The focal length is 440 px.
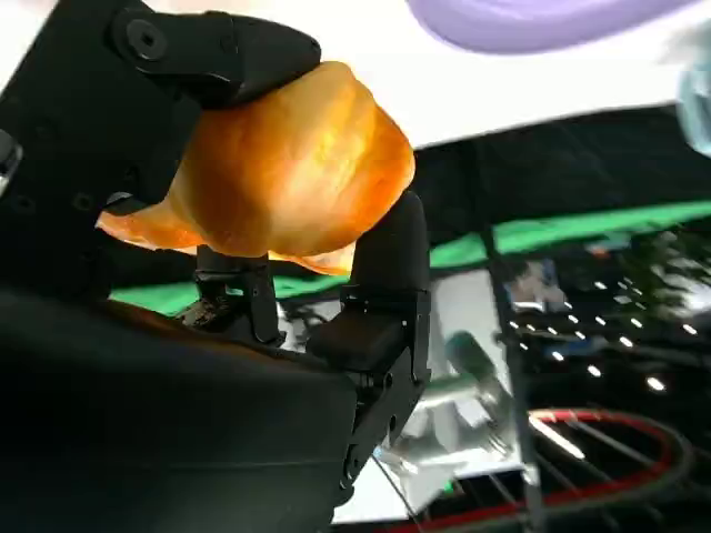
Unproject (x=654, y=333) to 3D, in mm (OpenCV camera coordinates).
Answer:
(2884, 611, 4163)

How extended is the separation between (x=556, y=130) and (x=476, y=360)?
2.362ft

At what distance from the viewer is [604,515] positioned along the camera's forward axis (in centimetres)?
331.3

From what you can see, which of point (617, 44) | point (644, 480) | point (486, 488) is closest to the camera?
point (617, 44)

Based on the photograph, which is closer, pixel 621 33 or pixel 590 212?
pixel 621 33

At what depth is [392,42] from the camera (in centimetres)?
24.1

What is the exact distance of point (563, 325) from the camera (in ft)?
14.068

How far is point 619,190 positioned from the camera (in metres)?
0.742

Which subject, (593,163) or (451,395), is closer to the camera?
(593,163)

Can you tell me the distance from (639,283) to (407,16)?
14.004 feet

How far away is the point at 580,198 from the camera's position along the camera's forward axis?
0.738 meters

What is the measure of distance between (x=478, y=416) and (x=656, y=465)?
3.461m

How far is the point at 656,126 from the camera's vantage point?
74.0cm

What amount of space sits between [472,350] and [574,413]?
373.2 cm

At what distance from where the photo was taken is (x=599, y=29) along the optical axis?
22.4 centimetres

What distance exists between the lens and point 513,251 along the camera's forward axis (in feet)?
2.947

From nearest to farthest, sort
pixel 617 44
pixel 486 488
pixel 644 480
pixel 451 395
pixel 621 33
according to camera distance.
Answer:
pixel 621 33 < pixel 617 44 < pixel 451 395 < pixel 486 488 < pixel 644 480

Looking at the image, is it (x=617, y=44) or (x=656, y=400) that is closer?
(x=617, y=44)

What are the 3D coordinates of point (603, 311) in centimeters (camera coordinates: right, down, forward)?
(232.4, 38.5, 405.9)

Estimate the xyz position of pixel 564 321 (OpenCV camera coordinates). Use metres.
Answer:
(2.063, 0.505, 4.284)

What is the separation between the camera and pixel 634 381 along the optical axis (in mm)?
4159

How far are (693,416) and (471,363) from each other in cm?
388.8

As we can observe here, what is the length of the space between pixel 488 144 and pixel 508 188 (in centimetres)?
7.9
